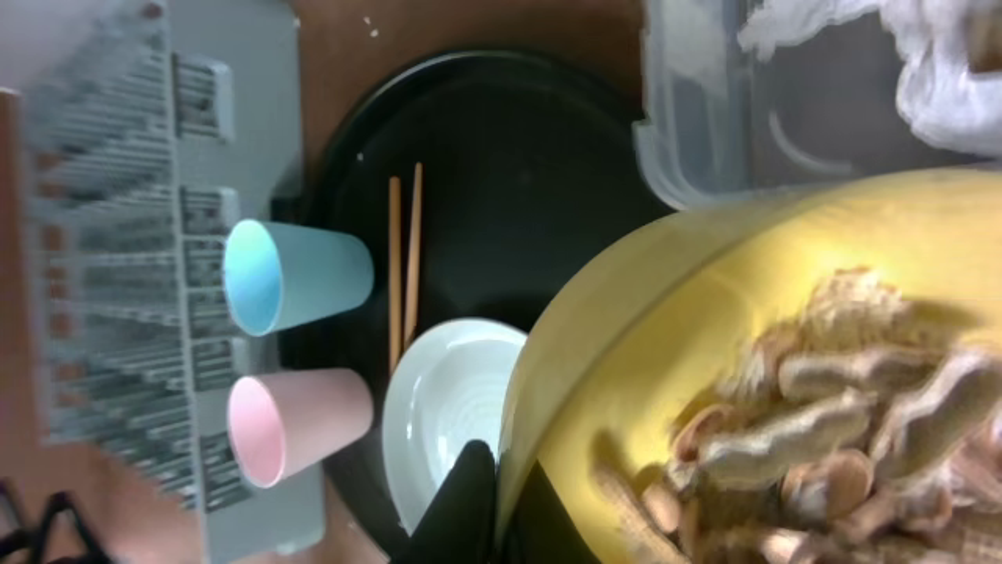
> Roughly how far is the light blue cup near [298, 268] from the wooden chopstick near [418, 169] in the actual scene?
Around 104 mm
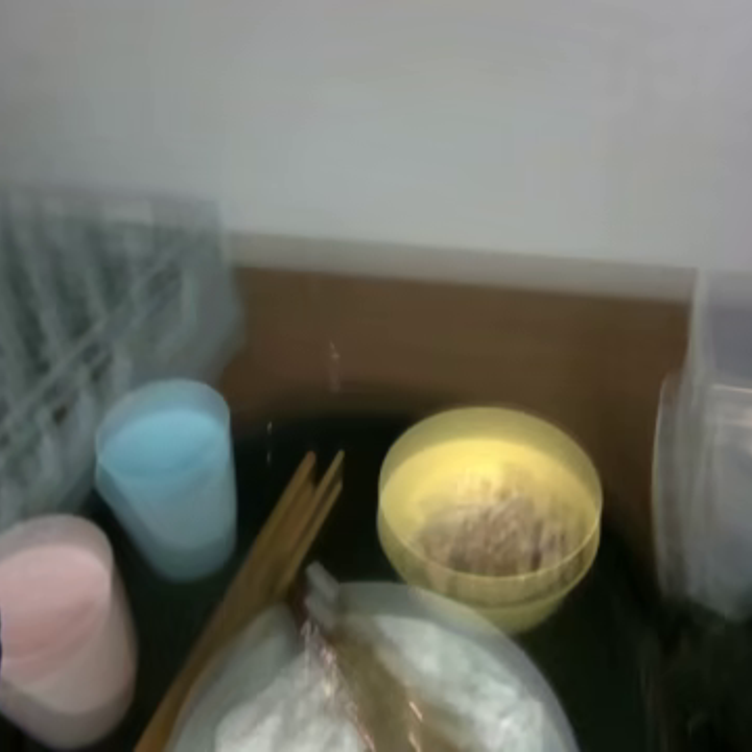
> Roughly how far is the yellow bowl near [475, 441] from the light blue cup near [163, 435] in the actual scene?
Around 194 mm
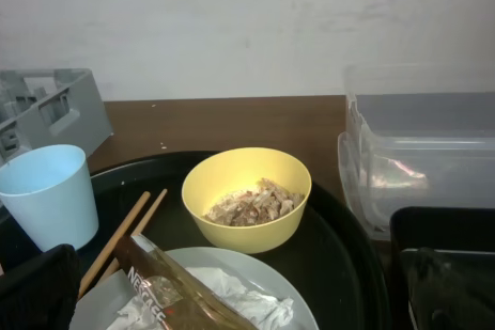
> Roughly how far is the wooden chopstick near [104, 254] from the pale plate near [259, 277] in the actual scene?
Around 149 mm
